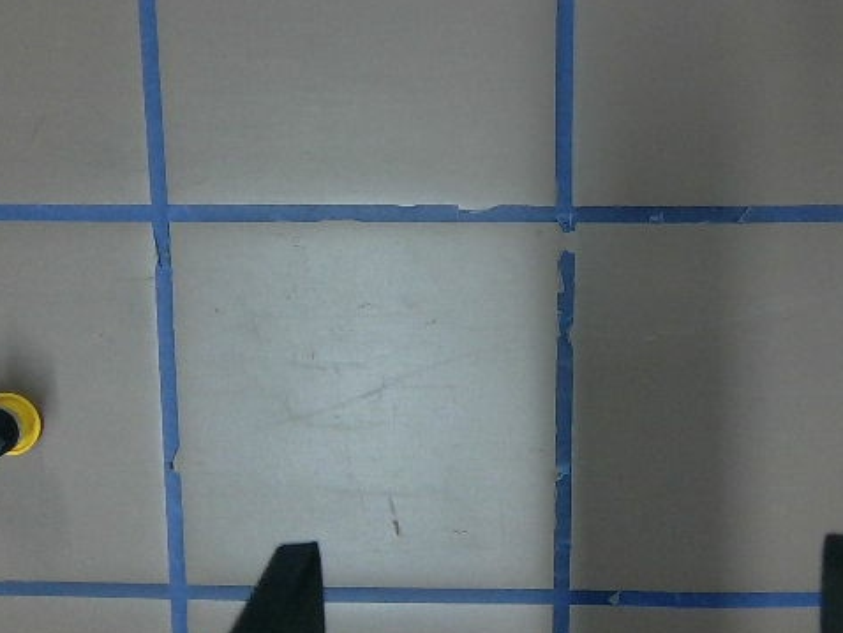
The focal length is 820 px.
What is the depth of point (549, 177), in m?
0.478
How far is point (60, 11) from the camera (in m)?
0.472
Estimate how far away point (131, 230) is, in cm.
48.8
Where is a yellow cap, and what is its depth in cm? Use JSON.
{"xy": [13, 402], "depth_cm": 49.2}
